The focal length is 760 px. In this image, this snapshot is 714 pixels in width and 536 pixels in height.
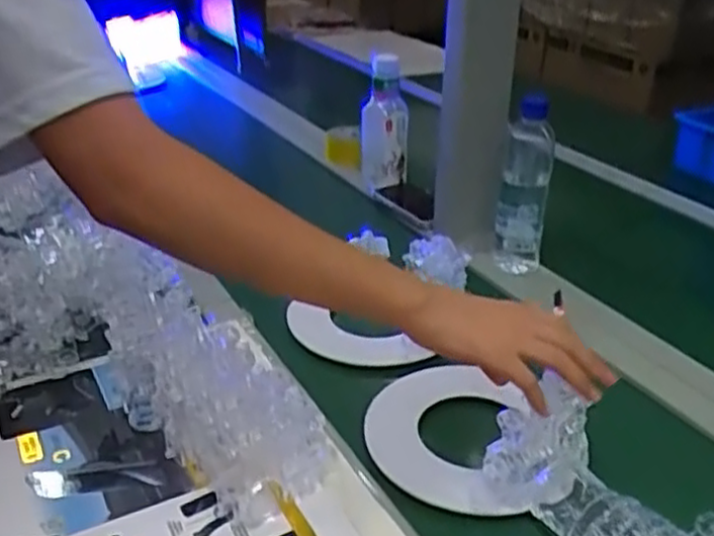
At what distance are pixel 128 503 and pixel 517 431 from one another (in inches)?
12.44

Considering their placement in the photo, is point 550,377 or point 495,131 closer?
point 550,377

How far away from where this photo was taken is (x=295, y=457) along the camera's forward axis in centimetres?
60.1

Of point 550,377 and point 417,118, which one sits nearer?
point 550,377

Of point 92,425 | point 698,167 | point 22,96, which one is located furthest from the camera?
point 698,167

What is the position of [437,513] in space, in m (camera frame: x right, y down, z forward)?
(0.066, 0.201, 0.625)

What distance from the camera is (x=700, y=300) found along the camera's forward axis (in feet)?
3.90

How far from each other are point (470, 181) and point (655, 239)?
13.95 inches

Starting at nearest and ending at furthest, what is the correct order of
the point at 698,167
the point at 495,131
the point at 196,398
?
the point at 196,398 → the point at 495,131 → the point at 698,167

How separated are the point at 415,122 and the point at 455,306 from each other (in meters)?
0.66

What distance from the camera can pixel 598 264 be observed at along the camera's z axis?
3.821 ft

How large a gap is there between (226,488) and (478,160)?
1.706 ft

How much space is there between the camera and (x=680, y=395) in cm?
81.5

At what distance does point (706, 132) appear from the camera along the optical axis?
3.929ft

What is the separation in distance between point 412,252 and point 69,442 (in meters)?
0.41

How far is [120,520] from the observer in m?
0.60

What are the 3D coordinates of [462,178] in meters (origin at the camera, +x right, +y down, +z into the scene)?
(0.133, -0.112, 0.955)

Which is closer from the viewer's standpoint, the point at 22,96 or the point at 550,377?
the point at 22,96

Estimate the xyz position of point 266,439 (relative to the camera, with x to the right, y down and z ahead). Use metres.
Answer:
(-0.068, 0.129, 0.574)

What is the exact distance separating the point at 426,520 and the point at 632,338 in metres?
0.38

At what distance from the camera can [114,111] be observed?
451mm

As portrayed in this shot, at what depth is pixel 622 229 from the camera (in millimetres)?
1125

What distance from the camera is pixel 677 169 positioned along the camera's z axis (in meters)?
1.21
